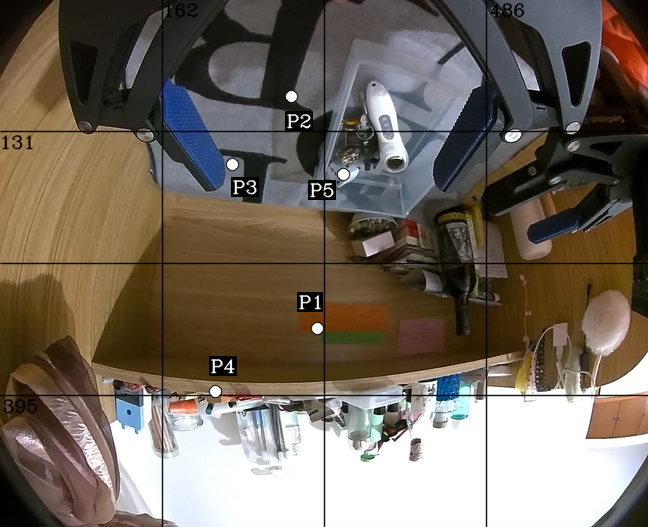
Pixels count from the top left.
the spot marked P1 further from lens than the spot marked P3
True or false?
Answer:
True
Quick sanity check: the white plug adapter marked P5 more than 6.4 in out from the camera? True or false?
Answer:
True
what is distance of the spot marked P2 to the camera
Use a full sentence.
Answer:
The range from the camera to the spot marked P2 is 10.4 in.
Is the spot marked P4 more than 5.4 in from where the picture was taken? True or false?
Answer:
True
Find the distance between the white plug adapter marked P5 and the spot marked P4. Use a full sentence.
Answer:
The white plug adapter marked P5 and the spot marked P4 are 13.5 in apart.
